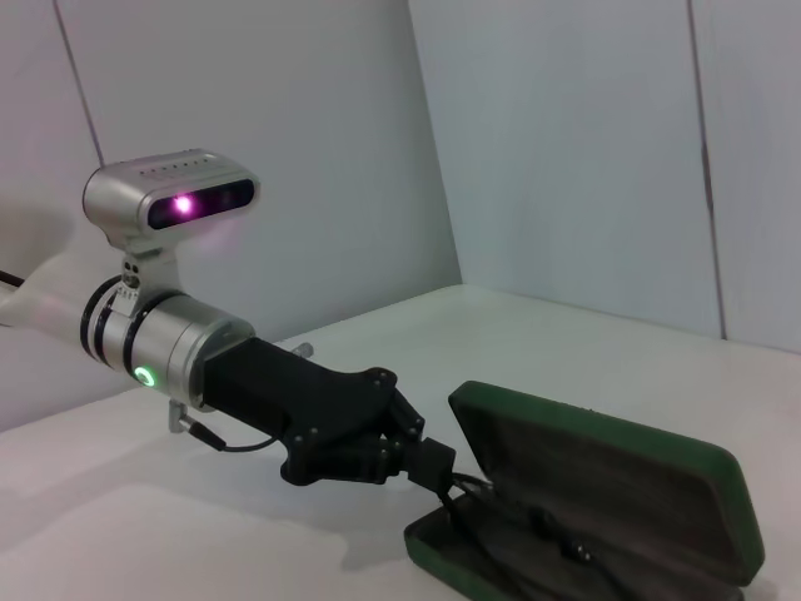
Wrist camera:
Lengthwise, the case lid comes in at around 15.0 centimetres.
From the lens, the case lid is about 32.0 centimetres away.
